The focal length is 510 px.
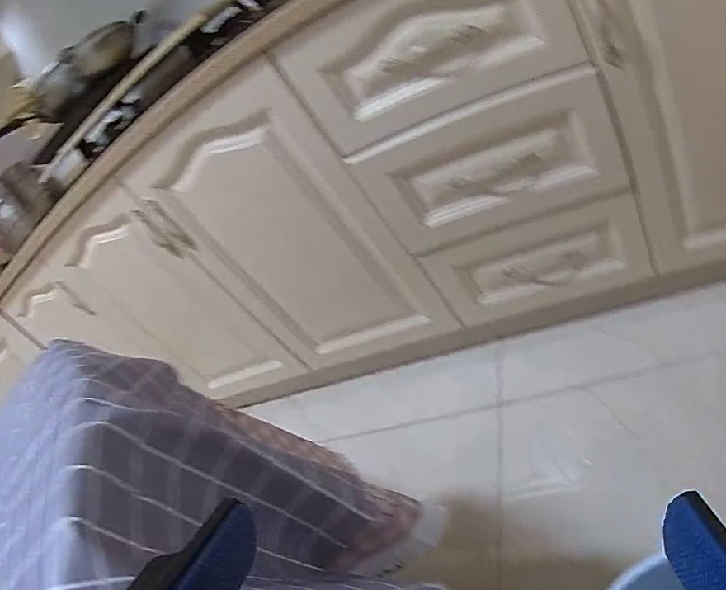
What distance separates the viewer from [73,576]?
20.0 cm

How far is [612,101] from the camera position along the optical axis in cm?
63.4

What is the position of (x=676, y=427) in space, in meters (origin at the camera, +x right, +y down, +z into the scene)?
(0.526, 0.217, 0.724)

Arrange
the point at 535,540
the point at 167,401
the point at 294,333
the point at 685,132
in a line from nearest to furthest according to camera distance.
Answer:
the point at 167,401 → the point at 685,132 → the point at 535,540 → the point at 294,333

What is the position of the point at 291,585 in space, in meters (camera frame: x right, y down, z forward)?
(-0.054, 0.185, 0.292)

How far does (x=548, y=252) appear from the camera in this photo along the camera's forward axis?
861 mm

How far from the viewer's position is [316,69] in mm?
693

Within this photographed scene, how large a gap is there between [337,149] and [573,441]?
0.643 m

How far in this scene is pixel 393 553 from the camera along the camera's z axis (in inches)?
16.83

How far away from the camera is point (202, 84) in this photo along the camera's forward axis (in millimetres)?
731

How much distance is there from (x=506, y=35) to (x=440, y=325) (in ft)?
2.015

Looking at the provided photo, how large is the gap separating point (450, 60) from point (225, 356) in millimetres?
898

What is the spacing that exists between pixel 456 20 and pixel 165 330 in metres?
0.971

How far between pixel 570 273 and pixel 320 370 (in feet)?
2.122

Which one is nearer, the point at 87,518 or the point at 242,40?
the point at 87,518

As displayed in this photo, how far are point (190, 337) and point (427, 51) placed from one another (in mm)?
884

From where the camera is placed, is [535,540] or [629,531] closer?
[629,531]

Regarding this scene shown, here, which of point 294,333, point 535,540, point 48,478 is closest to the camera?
point 48,478

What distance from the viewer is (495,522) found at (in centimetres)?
80.8

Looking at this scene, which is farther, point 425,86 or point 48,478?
point 425,86

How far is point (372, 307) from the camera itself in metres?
1.049

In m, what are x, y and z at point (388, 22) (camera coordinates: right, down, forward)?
(0.019, -0.372, 0.626)

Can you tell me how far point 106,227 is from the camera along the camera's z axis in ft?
3.237
